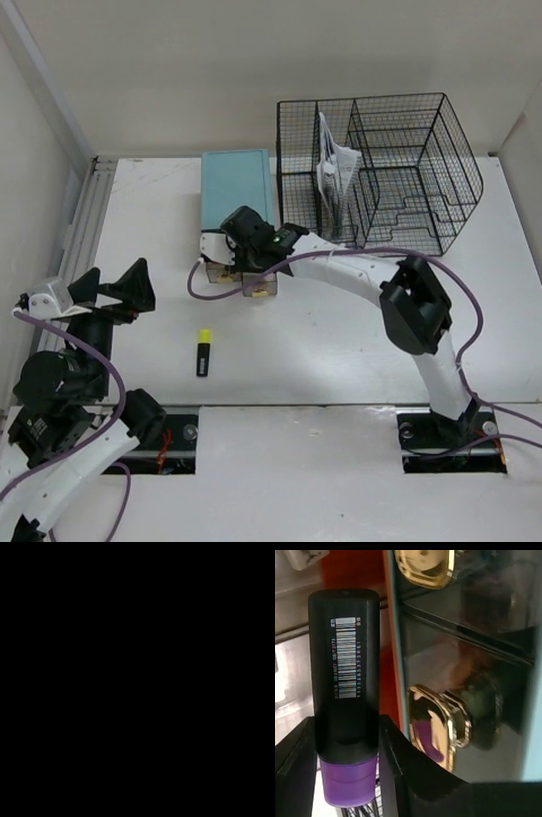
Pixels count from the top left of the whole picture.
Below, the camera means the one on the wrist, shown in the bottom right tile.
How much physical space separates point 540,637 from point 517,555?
0.023m

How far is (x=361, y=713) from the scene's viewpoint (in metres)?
0.128

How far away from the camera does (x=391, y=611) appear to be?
14.6 cm

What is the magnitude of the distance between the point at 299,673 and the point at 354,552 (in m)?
0.085

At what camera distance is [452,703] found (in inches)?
5.29

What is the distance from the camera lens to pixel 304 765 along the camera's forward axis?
97 millimetres

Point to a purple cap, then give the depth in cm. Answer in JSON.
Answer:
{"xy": [349, 783], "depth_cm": 13.8}

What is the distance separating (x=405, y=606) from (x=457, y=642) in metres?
0.030

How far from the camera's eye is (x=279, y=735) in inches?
8.88

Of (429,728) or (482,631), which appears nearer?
(482,631)

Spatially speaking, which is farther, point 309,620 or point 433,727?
point 433,727

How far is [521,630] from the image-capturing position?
99mm

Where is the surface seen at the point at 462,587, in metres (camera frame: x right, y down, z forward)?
(0.017, -0.031, 0.109)

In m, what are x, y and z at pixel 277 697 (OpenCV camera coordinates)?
(-0.087, 0.009, 0.213)

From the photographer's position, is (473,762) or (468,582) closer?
(468,582)

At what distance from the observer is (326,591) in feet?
0.374

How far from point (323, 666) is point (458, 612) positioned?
5.0 centimetres

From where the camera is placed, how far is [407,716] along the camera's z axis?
169 millimetres
